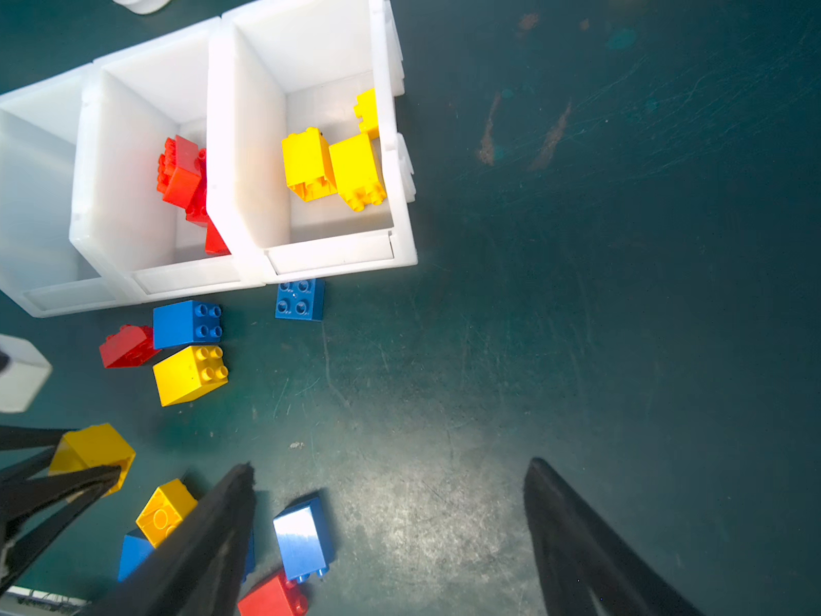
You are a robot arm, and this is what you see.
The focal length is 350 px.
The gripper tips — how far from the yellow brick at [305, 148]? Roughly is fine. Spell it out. two hundred forty-two millimetres
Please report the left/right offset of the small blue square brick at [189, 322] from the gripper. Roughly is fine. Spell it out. left: one hundred fifty-one millimetres
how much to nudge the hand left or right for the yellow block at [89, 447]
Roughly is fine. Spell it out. left: two hundred nine millimetres
